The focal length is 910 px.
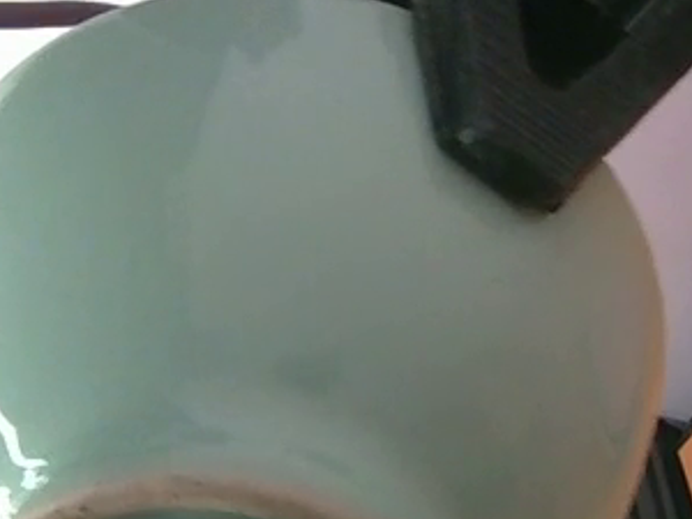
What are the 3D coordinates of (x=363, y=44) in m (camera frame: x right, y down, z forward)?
(0.002, -0.026, 0.113)

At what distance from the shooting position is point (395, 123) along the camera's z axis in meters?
0.106

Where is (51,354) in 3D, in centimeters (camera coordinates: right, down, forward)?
(-3.0, 1.0, 9.7)

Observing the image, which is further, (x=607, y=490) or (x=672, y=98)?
(x=672, y=98)

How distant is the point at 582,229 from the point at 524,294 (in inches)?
0.58

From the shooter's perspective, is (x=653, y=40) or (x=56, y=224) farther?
(x=653, y=40)

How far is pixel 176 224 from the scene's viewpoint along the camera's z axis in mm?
99

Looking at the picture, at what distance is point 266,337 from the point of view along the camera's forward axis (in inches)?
3.66

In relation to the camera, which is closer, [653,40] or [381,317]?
[381,317]

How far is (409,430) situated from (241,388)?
0.058ft

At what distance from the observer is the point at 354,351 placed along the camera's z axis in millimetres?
93

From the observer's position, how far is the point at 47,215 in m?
0.104

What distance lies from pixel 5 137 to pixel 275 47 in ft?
0.113

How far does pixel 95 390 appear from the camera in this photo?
0.094 m

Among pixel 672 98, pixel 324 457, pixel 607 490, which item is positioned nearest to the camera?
pixel 324 457

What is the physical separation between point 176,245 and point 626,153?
67.8 cm

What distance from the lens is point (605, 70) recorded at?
118 millimetres

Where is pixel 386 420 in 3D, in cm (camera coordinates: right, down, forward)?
(0.4, 1.7, 9.2)

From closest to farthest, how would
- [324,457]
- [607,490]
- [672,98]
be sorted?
[324,457]
[607,490]
[672,98]

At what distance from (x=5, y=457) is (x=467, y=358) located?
0.049m

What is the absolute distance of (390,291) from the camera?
3.79 inches

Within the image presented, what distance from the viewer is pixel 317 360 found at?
9.3 cm

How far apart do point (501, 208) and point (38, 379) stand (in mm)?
53
